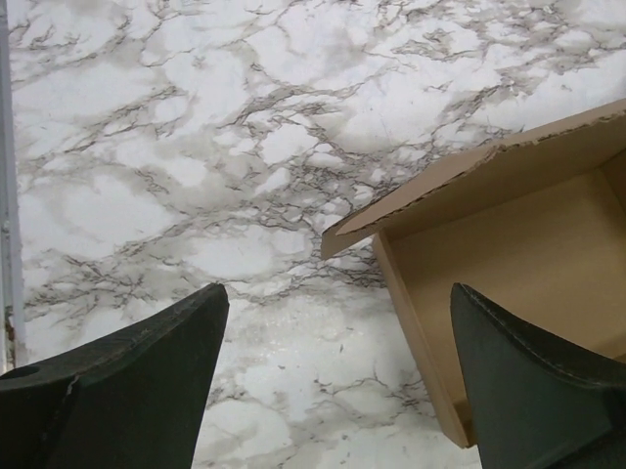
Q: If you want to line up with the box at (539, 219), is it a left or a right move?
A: right
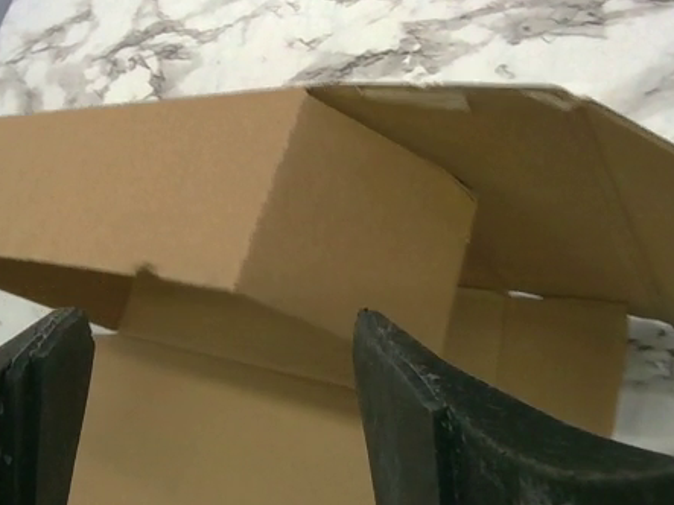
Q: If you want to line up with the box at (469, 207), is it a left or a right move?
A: right
